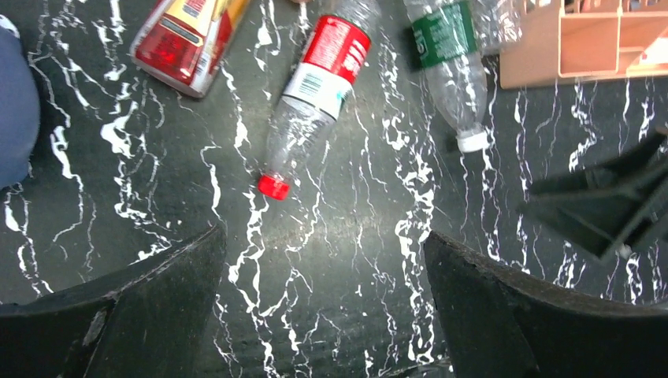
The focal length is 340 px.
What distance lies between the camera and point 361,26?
0.343 meters

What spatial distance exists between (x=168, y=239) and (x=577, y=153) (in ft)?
1.873

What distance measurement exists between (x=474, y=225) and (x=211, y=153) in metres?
0.357

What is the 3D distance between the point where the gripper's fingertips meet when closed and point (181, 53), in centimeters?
23.6

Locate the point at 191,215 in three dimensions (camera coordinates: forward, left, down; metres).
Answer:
(0.379, 0.152, 0.026)

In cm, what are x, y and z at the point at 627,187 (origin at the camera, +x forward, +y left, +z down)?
(26.5, -23.6, -0.4)

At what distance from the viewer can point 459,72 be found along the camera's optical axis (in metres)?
0.375

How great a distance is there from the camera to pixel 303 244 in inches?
16.37

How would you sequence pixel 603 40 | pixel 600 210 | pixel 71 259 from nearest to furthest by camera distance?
pixel 600 210
pixel 71 259
pixel 603 40

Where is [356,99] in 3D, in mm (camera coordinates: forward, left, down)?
(407, -34, -111)

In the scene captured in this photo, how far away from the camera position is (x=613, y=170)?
32.7 centimetres

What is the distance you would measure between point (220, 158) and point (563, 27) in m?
0.419

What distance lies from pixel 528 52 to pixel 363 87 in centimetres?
20.1

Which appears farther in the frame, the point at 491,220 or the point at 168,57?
the point at 491,220

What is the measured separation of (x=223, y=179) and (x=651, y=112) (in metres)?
0.644

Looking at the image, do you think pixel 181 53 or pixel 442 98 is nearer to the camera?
pixel 181 53

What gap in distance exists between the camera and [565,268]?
524 mm

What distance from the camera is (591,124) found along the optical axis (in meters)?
0.498

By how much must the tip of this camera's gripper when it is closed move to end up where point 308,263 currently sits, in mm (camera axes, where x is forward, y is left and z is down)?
(271, 22, 69)

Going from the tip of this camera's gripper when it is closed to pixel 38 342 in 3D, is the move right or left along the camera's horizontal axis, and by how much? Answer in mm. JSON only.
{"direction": "left", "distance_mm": 45}

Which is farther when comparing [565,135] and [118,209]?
[565,135]

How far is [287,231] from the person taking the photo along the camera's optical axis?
408 mm

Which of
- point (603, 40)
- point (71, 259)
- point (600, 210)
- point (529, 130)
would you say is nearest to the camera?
point (600, 210)

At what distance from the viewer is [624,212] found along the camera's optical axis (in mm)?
277

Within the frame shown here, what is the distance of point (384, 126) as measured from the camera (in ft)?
1.379

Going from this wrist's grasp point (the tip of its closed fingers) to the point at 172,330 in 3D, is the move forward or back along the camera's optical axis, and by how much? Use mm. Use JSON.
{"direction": "back", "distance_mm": 49}

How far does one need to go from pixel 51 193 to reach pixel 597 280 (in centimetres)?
75.9
